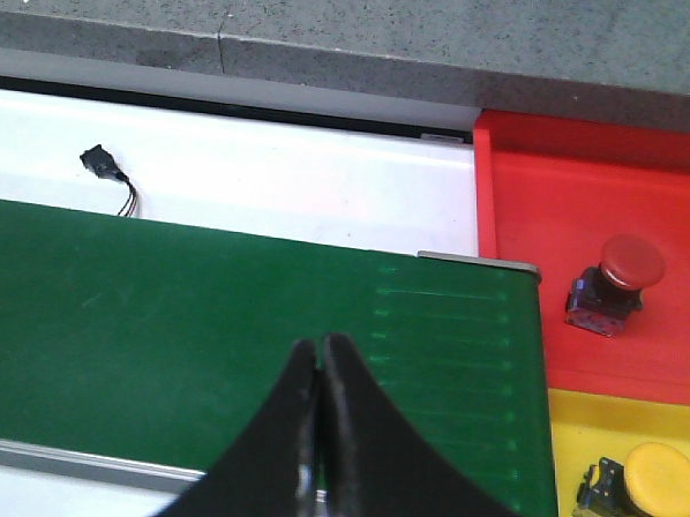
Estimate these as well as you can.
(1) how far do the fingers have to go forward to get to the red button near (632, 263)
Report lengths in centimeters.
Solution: 22.2 centimeters more.
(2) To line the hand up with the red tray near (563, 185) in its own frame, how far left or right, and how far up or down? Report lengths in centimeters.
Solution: It's 21.0 centimeters right and 6.6 centimeters down.
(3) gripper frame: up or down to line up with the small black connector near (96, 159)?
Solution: The gripper should go down.
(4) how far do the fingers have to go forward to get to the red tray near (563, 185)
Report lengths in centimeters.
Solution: 36.7 centimeters more.
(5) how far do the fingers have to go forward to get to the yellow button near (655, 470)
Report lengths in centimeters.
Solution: 12.2 centimeters more.
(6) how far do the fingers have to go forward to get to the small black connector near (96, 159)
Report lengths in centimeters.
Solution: 37.6 centimeters more.
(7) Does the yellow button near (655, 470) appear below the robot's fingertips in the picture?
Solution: Yes.
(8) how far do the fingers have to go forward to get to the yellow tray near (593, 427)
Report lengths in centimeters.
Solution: 19.6 centimeters more.
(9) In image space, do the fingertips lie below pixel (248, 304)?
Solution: Yes.
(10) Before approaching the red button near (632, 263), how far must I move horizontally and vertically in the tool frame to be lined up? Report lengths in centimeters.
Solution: You'd move 19.4 centimeters right and 7.4 centimeters down.
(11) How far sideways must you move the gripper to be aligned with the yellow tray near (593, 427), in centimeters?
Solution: 17.5 centimeters right or so.
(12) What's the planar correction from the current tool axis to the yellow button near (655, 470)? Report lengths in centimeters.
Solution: Shift 16.6 centimeters right and 14.2 centimeters down.
